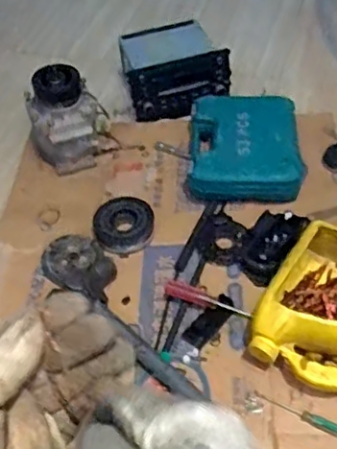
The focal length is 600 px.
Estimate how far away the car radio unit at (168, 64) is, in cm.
126.1
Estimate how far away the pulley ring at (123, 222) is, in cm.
102.5
